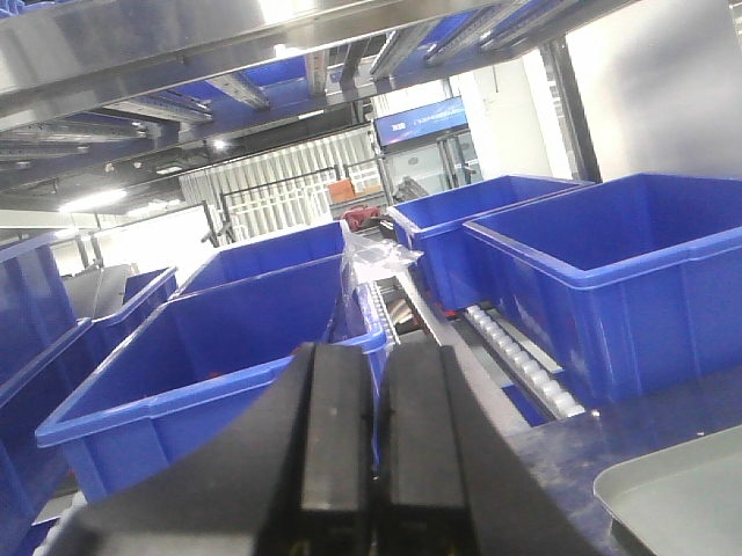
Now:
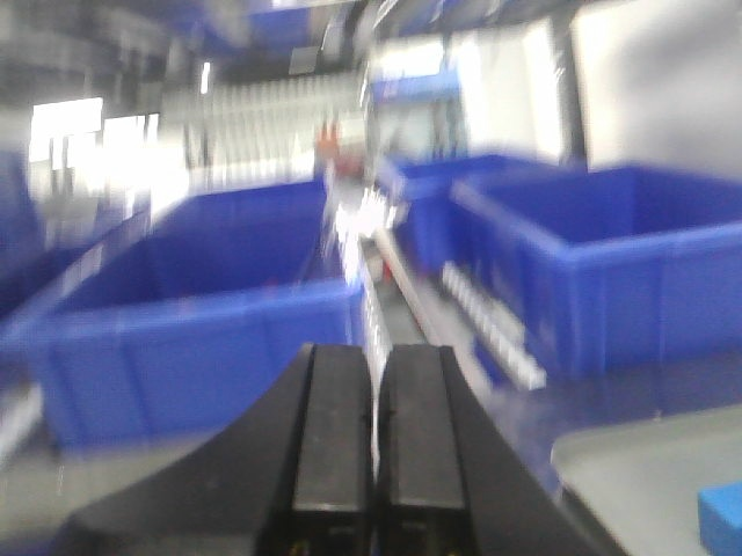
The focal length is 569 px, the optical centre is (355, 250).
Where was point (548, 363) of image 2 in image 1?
[585, 393]
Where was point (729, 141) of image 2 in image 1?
[737, 141]
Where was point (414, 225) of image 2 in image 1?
[432, 266]
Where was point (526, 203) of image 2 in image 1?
[541, 230]
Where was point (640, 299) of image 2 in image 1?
[667, 313]
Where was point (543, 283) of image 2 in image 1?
[565, 309]
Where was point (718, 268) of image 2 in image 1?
[741, 271]
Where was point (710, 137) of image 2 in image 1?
[716, 139]
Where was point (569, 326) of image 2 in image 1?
[599, 350]
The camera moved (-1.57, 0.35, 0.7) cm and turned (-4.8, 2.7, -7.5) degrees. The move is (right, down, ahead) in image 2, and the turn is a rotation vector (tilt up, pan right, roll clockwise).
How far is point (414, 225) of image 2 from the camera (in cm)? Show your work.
Match in image 1: (432, 266)
Lens distortion: small
Corrected for the turn = (432, 266) rotated by (4.8, -2.7, 7.5) degrees = (405, 227)
Parallax in x = 405 - 414 = -9 px, too small to triangulate
Estimated depth ≈ 94.4 cm
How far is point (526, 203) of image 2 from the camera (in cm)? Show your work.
Match in image 1: (541, 230)
Lens distortion: small
Corrected for the turn = (541, 230) rotated by (4.8, -2.7, 7.5) degrees = (517, 205)
Parallax in x = 517 - 526 = -9 px, too small to triangulate
Estimated depth ≈ 93.6 cm
